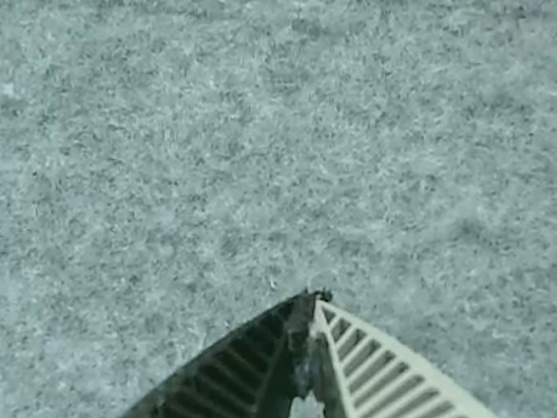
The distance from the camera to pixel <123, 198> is 17.7 centimeters.
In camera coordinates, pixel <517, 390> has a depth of 13.5 centimeters.
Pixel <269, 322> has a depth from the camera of 12.2 centimeters.
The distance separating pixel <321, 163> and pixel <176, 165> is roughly 4.0 centimeters.
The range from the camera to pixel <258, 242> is 16.1 centimeters.
